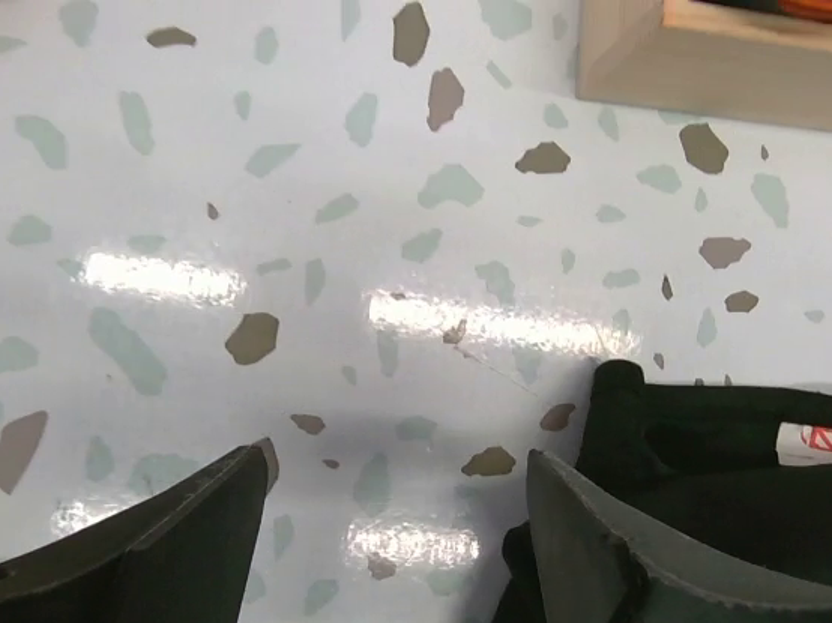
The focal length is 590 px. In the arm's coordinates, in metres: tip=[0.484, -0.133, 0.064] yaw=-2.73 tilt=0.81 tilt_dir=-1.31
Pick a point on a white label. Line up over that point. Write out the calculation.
White label: pixel (802, 443)
Where the gripper would land: (378, 430)
Error right in the picture ≈ 0.157 m
Error up in the picture ≈ -0.007 m
Picture right, in the arm's axes = (cos(yaw), sin(yaw)) = (cos(-2.73), sin(-2.73)) = (-0.916, -0.400)
Picture up, in the arm's axes = (-sin(yaw), cos(yaw)) = (0.400, -0.916)
Move = error right * picture right + error up * picture up = 0.157 * (-0.916, -0.400) + (-0.007) * (0.400, -0.916) = (-0.147, -0.056) m
Target = tip + move = (0.484, -0.133) + (-0.147, -0.056) = (0.337, -0.189) m
Distance to move = sqrt((-0.147)^2 + (-0.056)^2) = 0.157 m
Lined up before the move (within 0.02 m)? 0.157 >= 0.02, so no
